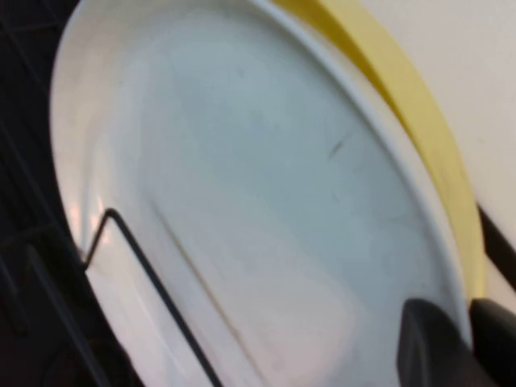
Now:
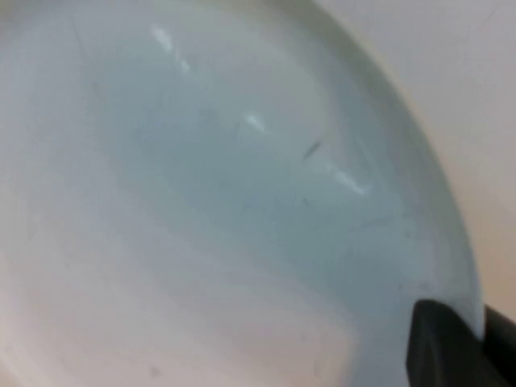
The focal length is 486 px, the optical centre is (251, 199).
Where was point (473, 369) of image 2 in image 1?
on the gripper
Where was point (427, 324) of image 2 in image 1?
on the gripper
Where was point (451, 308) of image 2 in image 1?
on the gripper
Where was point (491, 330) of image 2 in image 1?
on the gripper
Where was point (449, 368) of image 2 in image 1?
on the gripper
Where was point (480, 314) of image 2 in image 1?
on the gripper
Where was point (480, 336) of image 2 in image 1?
on the gripper
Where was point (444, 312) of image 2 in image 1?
on the gripper
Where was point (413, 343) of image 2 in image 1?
on the gripper
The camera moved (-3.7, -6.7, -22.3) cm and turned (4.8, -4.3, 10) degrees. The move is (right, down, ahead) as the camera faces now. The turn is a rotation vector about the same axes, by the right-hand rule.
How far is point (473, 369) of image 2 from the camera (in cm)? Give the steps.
Match in image 1: it moves with the camera, so can't triangulate
Depth ≈ 8.2 cm
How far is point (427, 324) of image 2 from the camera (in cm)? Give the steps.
Match in image 1: it moves with the camera, so can't triangulate
Depth ≈ 10.1 cm
